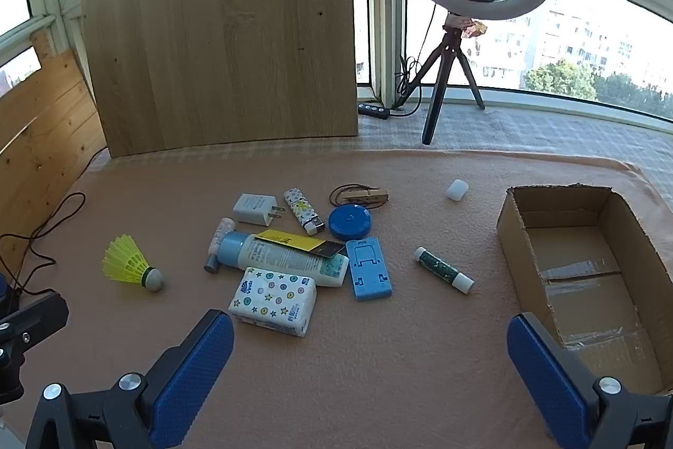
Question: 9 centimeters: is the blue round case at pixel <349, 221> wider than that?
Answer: No

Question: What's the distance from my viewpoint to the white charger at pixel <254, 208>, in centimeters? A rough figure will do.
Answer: About 38 centimeters

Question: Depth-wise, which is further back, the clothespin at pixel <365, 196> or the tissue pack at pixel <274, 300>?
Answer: The clothespin

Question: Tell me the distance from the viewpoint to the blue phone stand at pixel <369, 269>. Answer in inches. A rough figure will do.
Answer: About 13 inches

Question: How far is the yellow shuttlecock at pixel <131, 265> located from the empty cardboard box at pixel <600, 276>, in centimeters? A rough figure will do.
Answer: About 56 centimeters

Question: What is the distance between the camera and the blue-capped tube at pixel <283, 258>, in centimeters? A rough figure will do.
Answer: About 32 centimeters

